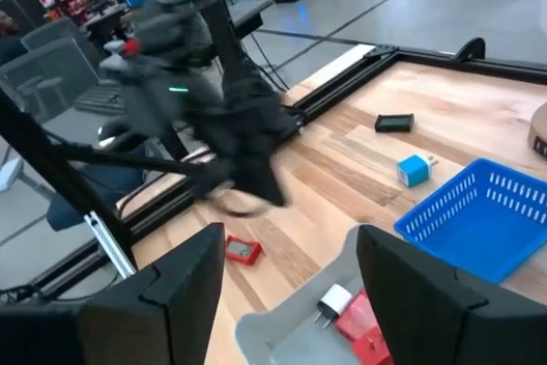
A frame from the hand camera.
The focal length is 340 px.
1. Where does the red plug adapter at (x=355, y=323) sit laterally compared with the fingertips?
94 millimetres right.
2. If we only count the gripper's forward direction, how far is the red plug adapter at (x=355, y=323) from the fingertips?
~195 millimetres.
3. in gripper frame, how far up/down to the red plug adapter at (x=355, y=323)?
221 millimetres down.
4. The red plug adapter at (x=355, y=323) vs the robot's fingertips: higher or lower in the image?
Lower.
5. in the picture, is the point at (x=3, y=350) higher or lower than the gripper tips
Lower.
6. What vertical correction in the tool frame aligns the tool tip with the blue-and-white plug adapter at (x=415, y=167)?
98 millimetres down.
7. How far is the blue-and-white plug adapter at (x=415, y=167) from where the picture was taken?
~490 millimetres.
